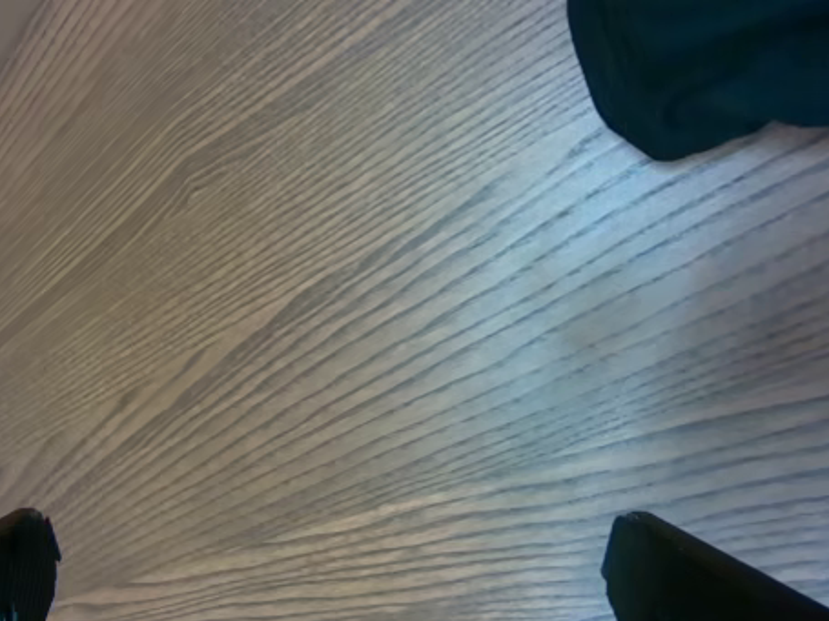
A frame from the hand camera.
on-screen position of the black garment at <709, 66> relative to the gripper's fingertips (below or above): above
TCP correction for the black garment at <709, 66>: 121 mm right, then 69 mm up
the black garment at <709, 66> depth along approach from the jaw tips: 135 mm
